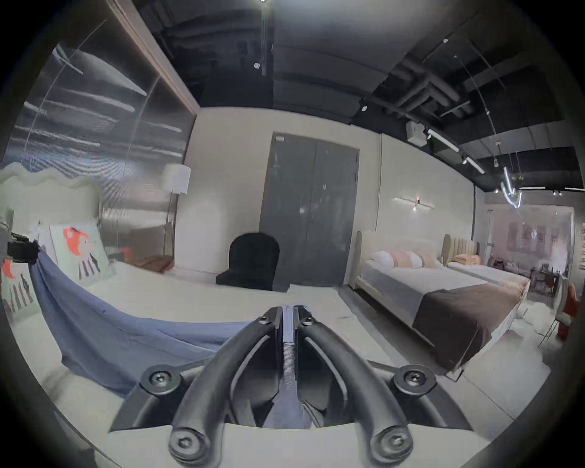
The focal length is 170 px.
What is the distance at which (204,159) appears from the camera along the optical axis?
2262 millimetres

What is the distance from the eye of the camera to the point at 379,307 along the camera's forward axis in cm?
181.6

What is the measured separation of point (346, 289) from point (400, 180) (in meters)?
2.13

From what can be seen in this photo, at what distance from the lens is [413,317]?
120.6cm

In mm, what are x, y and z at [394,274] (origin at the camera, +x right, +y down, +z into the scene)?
(1168, 458, 1736)

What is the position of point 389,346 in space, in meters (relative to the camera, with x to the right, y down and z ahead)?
(0.835, 0.961, 1.133)

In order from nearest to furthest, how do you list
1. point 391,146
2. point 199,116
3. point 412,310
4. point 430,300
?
point 430,300
point 412,310
point 199,116
point 391,146

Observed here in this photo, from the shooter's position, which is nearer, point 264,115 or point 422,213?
point 264,115

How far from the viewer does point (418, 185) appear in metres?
2.70

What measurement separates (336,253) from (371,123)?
2443mm

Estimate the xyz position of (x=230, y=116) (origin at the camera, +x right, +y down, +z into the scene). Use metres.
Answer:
(-1.003, -1.905, 2.250)

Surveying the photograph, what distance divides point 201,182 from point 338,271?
8.321 ft

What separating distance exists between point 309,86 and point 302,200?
164.4cm

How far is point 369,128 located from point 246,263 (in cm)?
299.0

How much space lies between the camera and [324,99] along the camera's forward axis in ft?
6.43

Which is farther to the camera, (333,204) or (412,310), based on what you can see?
(333,204)

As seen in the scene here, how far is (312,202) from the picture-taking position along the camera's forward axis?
2.53 meters

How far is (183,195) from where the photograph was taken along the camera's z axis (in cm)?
223.6

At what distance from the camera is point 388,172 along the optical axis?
2.59 m

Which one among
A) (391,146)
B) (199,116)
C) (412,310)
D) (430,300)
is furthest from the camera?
(391,146)

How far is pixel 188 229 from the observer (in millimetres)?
2279

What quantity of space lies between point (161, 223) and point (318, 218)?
226.1cm

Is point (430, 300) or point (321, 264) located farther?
point (321, 264)
